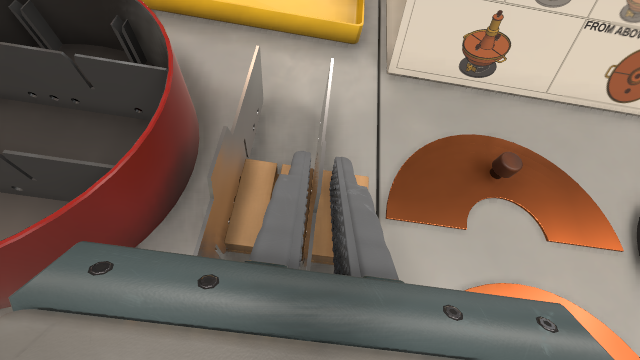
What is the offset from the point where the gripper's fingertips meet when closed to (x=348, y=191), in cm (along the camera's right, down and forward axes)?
(1.4, 1.2, -5.6)

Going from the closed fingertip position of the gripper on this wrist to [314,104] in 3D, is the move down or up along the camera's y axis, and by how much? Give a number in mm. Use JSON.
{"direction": "up", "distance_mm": 82}

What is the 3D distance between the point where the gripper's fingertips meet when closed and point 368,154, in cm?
13.3

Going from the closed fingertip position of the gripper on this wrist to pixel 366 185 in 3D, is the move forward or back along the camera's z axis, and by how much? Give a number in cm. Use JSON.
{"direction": "forward", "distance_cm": 7.0}

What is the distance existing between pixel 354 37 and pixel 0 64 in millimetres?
361

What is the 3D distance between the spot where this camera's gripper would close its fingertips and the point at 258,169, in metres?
0.085

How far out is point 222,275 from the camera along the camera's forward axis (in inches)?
2.83

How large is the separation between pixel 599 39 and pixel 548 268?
0.936 ft

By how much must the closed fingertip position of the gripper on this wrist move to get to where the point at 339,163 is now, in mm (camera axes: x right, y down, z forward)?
(12, -4, -17)

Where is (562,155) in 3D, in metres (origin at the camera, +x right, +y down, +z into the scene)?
(0.291, -0.029, 0.362)

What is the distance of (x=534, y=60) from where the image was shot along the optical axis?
37.3 cm

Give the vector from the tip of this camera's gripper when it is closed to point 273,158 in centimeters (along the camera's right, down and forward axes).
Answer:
(-4.9, -1.6, 10.4)

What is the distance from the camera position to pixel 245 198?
0.258 m

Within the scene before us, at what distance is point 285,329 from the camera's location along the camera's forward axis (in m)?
0.061

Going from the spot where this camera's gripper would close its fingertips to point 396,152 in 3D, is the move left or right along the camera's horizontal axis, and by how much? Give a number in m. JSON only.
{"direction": "right", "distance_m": 0.085}

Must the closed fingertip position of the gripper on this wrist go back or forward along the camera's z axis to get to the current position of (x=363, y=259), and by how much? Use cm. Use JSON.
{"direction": "back", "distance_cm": 10.5}

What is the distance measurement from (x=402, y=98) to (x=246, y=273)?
347 mm

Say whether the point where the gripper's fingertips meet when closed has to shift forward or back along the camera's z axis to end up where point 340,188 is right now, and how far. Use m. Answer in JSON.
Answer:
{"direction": "back", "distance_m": 0.052}

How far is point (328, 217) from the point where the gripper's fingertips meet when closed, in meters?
0.064

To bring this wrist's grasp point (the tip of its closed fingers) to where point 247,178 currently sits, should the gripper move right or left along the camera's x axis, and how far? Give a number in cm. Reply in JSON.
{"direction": "left", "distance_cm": 6.5}
